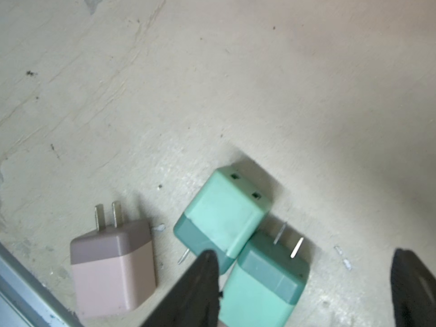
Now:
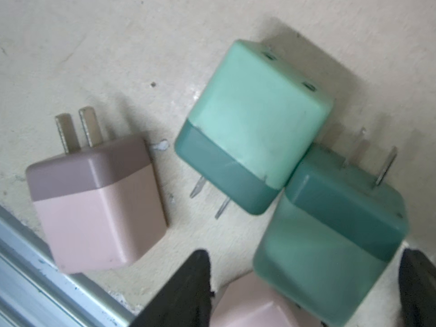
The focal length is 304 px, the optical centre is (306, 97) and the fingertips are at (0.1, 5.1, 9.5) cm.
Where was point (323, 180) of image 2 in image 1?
[260, 254]
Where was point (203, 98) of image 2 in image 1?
[194, 202]
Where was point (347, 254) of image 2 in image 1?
[271, 301]
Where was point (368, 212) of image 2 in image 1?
[285, 275]
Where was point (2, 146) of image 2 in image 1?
[40, 224]
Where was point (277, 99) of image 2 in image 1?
[236, 204]
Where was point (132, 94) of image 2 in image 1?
[144, 192]
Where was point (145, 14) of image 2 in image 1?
[161, 142]
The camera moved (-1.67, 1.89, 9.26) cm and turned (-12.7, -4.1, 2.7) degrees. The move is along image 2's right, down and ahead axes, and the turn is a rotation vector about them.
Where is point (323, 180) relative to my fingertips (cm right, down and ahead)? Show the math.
Same point in image 1: (260, 254)
Lens distortion: small
Corrected for the turn = (260, 254) rotated by (12.7, 4.1, -2.7) degrees = (290, 177)
Shift in x = 290 - 323 = -33 px
Pixels from centre = 290 - 306 = -16 px
Depth = (focal length × move right - pixels from centre × move ahead) / shift = (304 × (-1.67) - (-16) × 9.26) / (-33) = (-507.68 - (-148.16)) / (-33) = -359.52 / (-33) = 10.9 cm
Right of the camera ≈ 0.6 cm
Down from the camera ≈ 2.8 cm
Offset = (right, down, depth) - fingertips = (0.6, 2.8, 10.9) - (0.1, 5.1, 9.5) = (0.5, -2.3, 1.4) cm
Is that point where the fingertips would close? no
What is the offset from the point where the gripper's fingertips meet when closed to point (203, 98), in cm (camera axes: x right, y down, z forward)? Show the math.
Same point in image 1: (194, 202)
Lens distortion: small, but non-square pixels can throw off triangulation
Estimated depth ≈ 10.5 cm
Right of the camera = (x - centre x) × depth / focal length = (203 - 306) × 10.5 / 304 = -3.6 cm
Down from the camera = (y - centre y) × depth / focal length = (98 - 97) × 10.5 / 304 = 0.0 cm
Offset = (right, down, depth) - fingertips = (-3.6, 0.0, 10.5) - (0.1, 5.1, 9.5) = (-3.7, -5.1, 1.0) cm
Is that point where the fingertips would close? no
